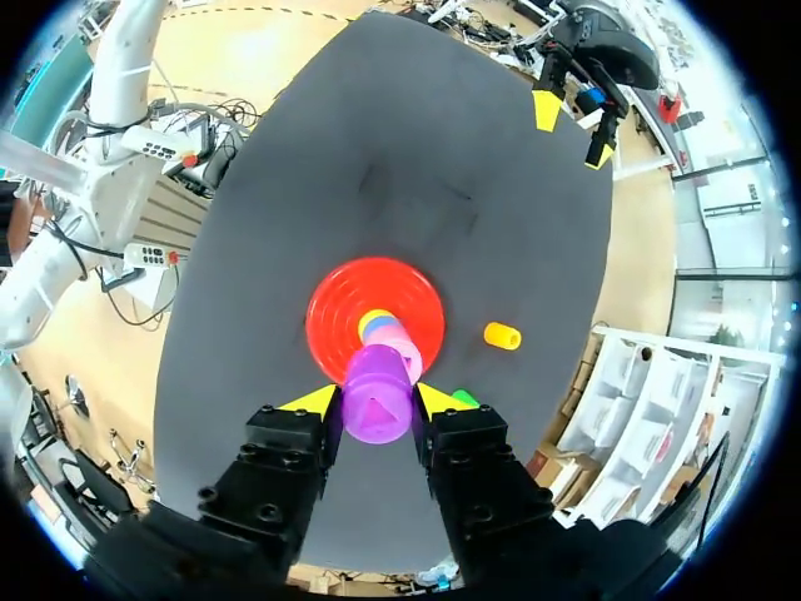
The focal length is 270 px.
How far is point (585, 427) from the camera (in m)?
1.172
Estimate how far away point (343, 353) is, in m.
0.302
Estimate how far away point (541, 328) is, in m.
0.374
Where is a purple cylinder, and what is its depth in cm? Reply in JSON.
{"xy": [377, 395], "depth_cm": 10.8}
